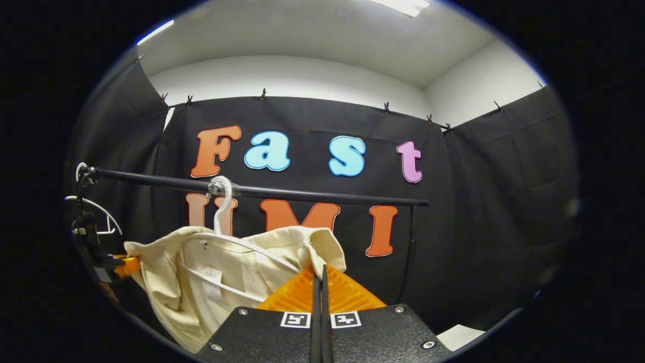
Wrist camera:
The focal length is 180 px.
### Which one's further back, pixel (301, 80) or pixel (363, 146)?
Of pixel (301, 80) and pixel (363, 146), the one with the larger depth is pixel (301, 80).

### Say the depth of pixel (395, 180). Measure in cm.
The range from the camera to pixel (395, 180) is 89.7 cm.

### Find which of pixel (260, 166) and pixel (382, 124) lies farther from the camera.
Out of pixel (260, 166) and pixel (382, 124), the one further from the camera is pixel (382, 124).

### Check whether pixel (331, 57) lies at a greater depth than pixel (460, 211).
yes

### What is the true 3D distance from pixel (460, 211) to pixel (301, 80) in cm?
Pixel (460, 211) and pixel (301, 80) are 163.7 cm apart.

